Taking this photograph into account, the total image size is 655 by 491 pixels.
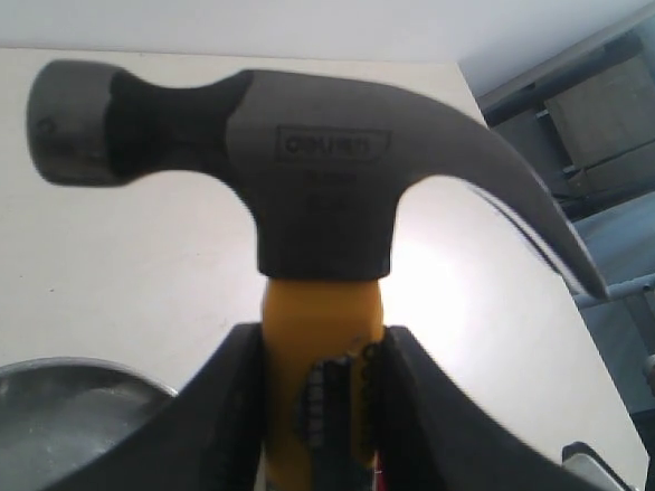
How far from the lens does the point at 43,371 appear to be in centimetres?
26.0

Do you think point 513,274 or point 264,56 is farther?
point 513,274

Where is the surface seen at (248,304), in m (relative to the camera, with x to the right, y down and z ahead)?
(-0.055, 0.041, 0.387)

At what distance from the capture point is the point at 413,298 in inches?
21.59

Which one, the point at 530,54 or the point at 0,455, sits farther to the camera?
the point at 530,54

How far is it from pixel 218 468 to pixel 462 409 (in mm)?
37

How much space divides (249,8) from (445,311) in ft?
1.17

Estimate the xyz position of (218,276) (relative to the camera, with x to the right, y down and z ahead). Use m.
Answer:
(-0.074, 0.021, 0.376)

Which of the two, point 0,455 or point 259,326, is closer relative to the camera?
point 259,326

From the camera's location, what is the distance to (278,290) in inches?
3.89

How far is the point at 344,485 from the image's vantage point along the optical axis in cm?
10.5

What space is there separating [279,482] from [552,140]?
9.703 feet

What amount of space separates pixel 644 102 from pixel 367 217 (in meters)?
2.81

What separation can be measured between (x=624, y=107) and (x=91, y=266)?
2714mm

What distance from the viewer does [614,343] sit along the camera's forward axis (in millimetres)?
1603

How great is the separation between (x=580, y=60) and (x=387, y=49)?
579mm

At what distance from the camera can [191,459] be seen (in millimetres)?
70

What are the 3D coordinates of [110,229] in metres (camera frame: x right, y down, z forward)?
(-0.130, -0.009, 0.328)

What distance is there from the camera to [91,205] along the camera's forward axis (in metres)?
0.32

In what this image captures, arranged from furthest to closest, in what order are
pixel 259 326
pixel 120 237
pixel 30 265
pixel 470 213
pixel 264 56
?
1. pixel 470 213
2. pixel 264 56
3. pixel 120 237
4. pixel 30 265
5. pixel 259 326

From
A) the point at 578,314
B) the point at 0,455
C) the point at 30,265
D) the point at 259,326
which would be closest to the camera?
the point at 259,326

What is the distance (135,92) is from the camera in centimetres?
8.8

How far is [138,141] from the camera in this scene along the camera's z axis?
8.8cm
